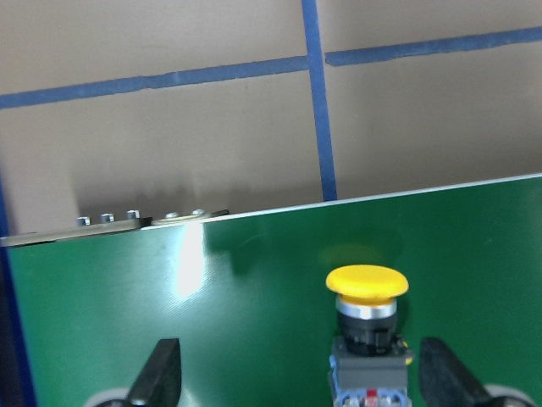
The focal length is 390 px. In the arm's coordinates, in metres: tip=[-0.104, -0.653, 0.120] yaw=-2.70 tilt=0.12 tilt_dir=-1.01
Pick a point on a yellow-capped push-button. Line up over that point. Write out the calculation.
Yellow-capped push-button: at (364, 284)
Where the gripper would land: (298, 311)
Error right in the picture ≈ 0.033 m
Error up in the picture ≈ 0.018 m
Picture right, in the arm's axes = (cos(yaw), sin(yaw)) = (cos(-2.70), sin(-2.70)) = (-0.904, -0.427)
Picture up, in the arm's axes = (-sin(yaw), cos(yaw)) = (0.427, -0.904)
Move = error right × picture right + error up × picture up = 0.033 × (-0.904, -0.427) + 0.018 × (0.427, -0.904) = (-0.022, -0.030) m
Target = tip + move = (-0.104, -0.653) + (-0.022, -0.030) = (-0.126, -0.683) m
Distance to move = √((-0.022)² + (-0.030)²) = 0.037 m
Lined up already (within 0.02 m)? 0.037 ≥ 0.02, so no
